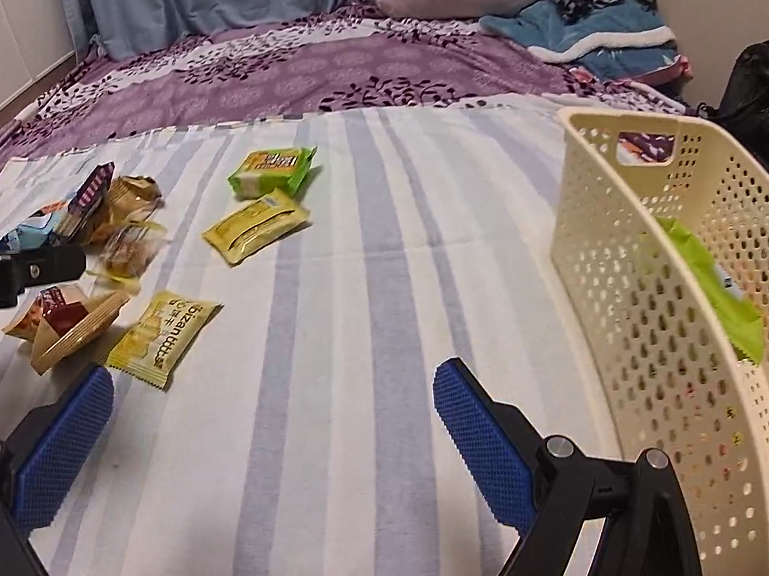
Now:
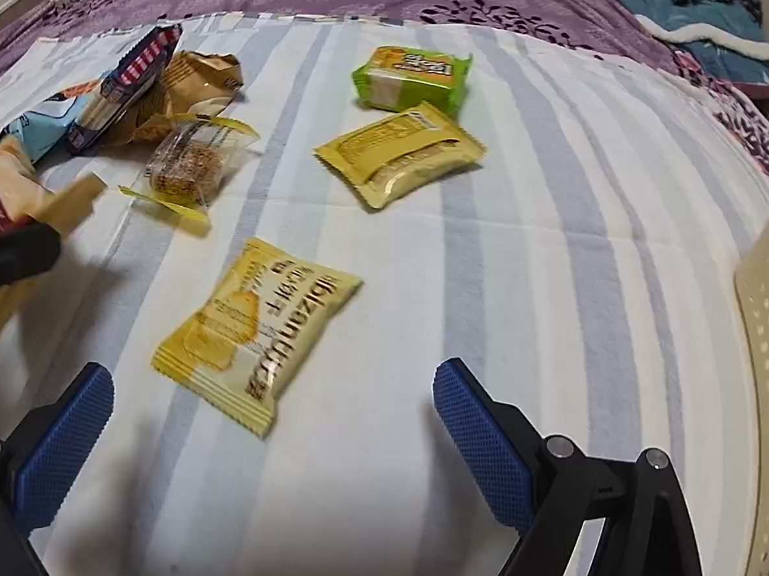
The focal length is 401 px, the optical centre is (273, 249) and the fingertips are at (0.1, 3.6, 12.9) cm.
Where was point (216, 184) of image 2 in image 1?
[142, 263]
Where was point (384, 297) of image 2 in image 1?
[234, 311]
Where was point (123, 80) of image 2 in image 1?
[80, 203]
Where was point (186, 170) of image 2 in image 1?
[123, 255]
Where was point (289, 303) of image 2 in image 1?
[176, 318]
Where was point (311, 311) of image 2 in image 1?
[187, 320]
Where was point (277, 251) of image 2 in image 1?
[175, 295]
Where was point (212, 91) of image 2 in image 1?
[141, 202]
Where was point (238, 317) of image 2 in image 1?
[150, 328]
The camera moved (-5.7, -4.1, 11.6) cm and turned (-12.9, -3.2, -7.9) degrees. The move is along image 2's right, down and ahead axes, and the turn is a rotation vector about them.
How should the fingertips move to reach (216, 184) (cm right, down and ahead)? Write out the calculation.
Match in image 1: (142, 263)
Lens distortion: too large to triangulate
Estimated depth ≈ 20.3 cm
Right of the camera = (x − centre x) × depth ÷ focal length = (216 − 273) × 20.3 ÷ 401 = -2.9 cm
Down from the camera = (y − centre y) × depth ÷ focal length = (184 − 249) × 20.3 ÷ 401 = -3.3 cm
From the fingertips = (right, down, depth) − fingertips = (-2.9, -3.3, 20.3) − (0.1, 3.6, 12.9) = (-3.0, -6.9, 7.4) cm
Between the fingers? no
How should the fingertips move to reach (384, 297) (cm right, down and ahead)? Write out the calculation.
Match in image 1: (234, 311)
Lens distortion: small
Without the rotation = (234, 311) rotated by (12.9, 3.2, 7.9) degrees = (255, 216)
Disparity in x = 255 − 384 = -129 px
Pixels from centre = 255 − 273 = -18 px
Depth = (focal length × move right − pixels from centre × move ahead) ÷ disparity = (401 × (-5.7) − (-18) × 11.6) ÷ (-129) = (-2285.7 − (-208.8)) ÷ (-129) = -2076.9 ÷ (-129) = 16.1 cm
Right of the camera ≈ 4.6 cm
Down from the camera ≈ 2.0 cm
From the fingertips = (right, down, depth) − fingertips = (4.6, 2.0, 16.1) − (0.1, 3.6, 12.9) = (4.5, -1.6, 3.2) cm
Between the fingers? no
